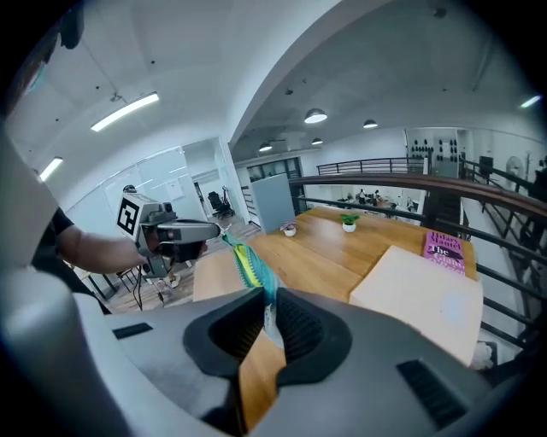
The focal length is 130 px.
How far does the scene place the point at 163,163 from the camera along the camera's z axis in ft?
6.839

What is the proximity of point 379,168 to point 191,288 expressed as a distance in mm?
7212

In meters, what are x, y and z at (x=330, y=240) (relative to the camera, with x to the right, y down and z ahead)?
(0.262, 0.079, 0.569)

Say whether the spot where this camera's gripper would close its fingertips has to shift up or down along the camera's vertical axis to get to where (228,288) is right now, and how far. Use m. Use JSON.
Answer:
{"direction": "down", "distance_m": 0.199}

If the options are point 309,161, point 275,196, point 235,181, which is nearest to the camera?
point 275,196

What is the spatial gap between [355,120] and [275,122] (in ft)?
10.429

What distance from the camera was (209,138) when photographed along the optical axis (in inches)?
94.90

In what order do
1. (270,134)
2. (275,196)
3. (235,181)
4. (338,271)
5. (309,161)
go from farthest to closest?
(309,161) → (270,134) → (235,181) → (275,196) → (338,271)

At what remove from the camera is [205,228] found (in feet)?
0.663

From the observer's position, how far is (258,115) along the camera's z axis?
11.577 feet

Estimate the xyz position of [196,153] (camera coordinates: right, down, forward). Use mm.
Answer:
(-2871, -2598, 4020)

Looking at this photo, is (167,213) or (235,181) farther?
(235,181)

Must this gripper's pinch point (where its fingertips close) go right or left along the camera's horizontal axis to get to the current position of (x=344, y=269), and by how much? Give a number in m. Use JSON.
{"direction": "right", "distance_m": 0.250}

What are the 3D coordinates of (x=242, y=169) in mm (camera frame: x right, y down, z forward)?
(-1401, -2401, 5421)

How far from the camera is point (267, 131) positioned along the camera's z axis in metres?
4.620

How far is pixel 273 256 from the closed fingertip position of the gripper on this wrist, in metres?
0.475

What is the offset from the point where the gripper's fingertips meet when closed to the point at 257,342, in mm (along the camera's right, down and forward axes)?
(-34, 251, 151)

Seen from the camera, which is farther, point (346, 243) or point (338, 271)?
point (346, 243)

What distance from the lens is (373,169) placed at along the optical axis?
467.5 centimetres

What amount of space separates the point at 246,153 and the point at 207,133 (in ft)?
8.547

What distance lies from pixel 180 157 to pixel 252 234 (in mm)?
2306

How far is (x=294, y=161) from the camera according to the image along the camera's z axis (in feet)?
21.763

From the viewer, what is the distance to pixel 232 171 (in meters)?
2.859

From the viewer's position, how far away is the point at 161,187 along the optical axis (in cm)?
216.7

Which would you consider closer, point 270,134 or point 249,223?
point 249,223

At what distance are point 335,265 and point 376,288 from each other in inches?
7.25

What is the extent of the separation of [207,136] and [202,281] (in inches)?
121.99
